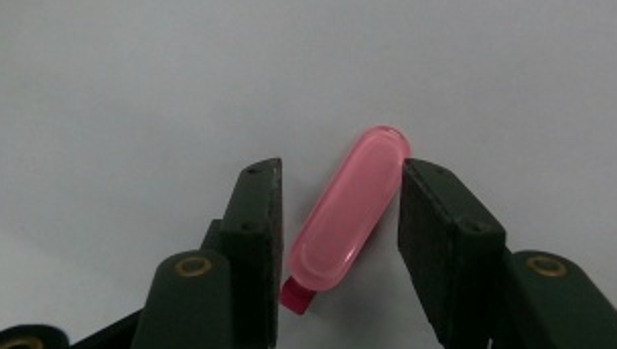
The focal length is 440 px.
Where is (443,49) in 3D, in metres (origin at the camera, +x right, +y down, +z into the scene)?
(0.035, -0.033, 0.115)

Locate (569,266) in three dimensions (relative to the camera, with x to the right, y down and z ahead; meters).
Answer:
(0.041, 0.014, 0.068)

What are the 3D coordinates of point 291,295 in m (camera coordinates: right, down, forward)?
(-0.004, 0.032, 0.116)

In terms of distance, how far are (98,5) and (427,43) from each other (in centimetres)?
9.3

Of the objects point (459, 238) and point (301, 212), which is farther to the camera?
point (301, 212)

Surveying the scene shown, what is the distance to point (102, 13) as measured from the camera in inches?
4.94

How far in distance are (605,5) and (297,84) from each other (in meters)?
0.081

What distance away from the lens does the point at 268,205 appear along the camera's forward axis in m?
0.079

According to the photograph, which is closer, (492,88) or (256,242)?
(256,242)

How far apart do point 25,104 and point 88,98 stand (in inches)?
0.78

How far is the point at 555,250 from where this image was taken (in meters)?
0.113

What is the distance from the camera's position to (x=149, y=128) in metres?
0.124

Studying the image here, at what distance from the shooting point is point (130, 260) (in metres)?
0.125

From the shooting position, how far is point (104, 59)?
0.126m

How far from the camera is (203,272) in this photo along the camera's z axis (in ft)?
0.219

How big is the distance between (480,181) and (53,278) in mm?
123

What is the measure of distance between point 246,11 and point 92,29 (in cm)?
4.6

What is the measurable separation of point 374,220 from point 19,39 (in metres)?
0.115

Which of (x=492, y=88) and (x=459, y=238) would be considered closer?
(x=459, y=238)

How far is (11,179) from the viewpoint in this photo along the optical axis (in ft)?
0.424

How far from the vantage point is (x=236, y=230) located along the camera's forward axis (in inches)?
2.79
